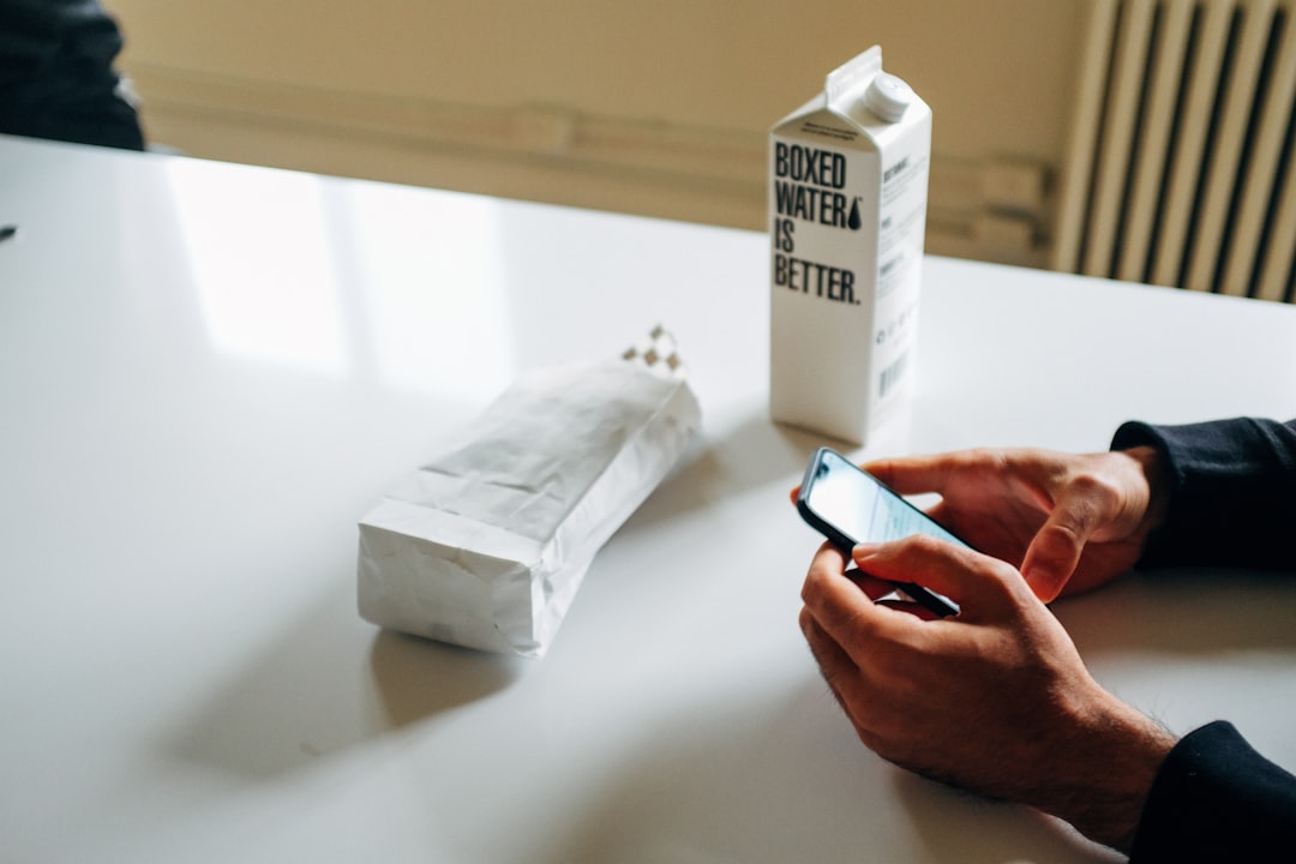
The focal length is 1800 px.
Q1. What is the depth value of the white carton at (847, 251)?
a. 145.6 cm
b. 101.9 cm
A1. b.

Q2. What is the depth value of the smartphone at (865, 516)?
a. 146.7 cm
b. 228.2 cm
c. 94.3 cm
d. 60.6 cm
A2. c.

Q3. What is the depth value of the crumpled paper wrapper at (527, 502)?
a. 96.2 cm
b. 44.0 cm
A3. a.

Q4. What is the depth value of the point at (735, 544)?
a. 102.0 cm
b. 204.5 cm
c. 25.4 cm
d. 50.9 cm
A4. a.

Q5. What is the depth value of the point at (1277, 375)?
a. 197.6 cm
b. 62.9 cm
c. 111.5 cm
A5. c.

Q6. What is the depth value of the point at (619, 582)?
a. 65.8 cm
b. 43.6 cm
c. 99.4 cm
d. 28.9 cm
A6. c.

